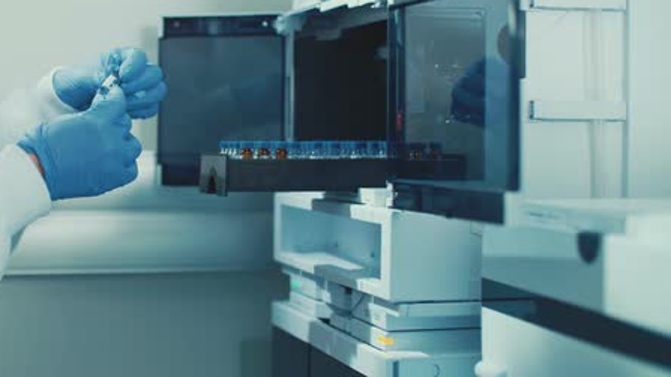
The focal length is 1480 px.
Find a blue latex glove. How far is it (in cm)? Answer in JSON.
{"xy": [87, 149], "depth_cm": 170.4}
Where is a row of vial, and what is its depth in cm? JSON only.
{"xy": [329, 150], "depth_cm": 163.9}
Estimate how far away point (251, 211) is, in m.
2.21
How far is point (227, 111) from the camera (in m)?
2.12
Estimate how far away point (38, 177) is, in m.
1.65
